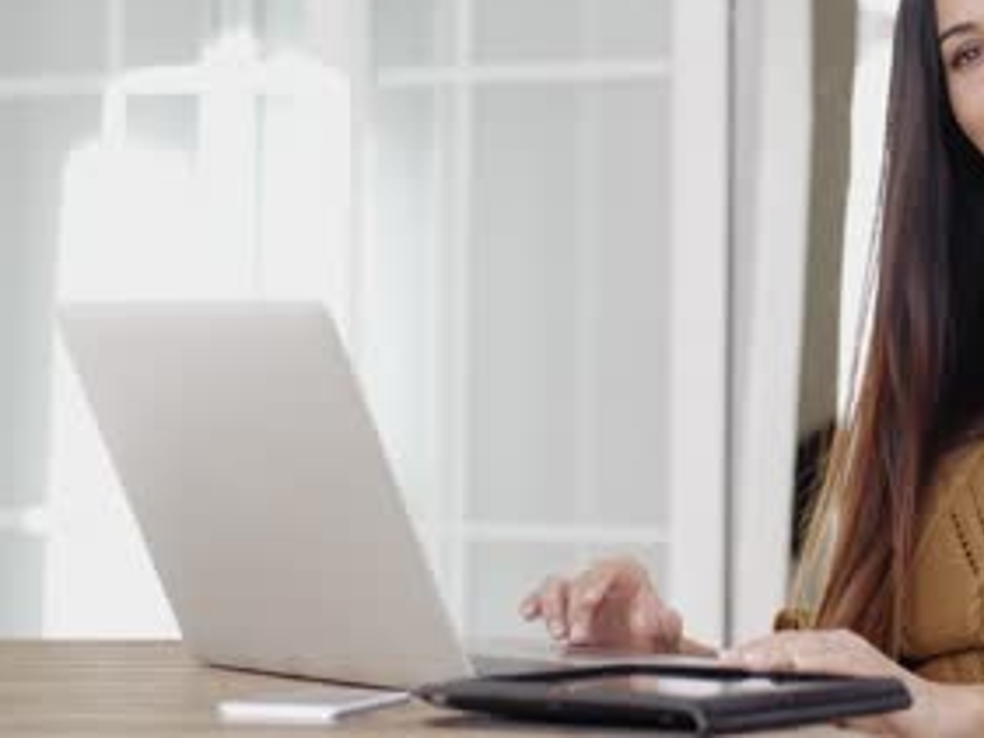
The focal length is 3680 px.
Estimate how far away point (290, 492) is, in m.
1.84
